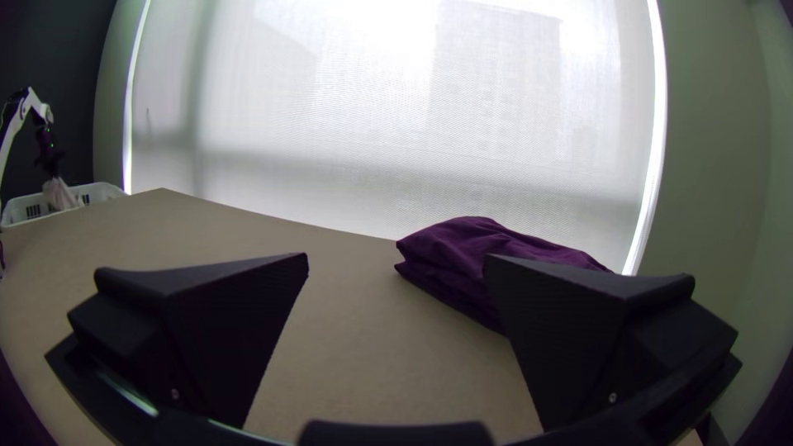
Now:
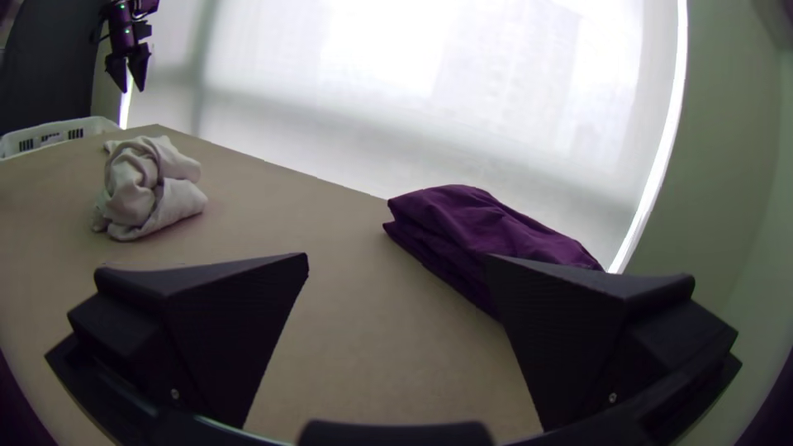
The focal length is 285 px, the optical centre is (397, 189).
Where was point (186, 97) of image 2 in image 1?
[185, 160]
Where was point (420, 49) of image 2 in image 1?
[405, 87]
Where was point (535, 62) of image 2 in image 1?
[519, 79]
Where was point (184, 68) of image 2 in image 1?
[180, 132]
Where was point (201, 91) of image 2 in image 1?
[199, 153]
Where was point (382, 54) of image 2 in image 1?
[370, 97]
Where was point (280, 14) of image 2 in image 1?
[266, 70]
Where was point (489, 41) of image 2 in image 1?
[471, 67]
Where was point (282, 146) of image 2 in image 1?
[286, 200]
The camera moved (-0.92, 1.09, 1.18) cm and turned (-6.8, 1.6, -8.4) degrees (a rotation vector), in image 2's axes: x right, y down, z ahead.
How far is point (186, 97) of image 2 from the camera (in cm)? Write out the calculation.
Same point in image 1: (185, 160)
Lens distortion: too large to triangulate
Depth by eye ≈ 68.6 cm
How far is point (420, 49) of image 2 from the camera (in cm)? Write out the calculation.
Same point in image 1: (405, 87)
Lens distortion: too large to triangulate
Depth by eye ≈ 55.7 cm
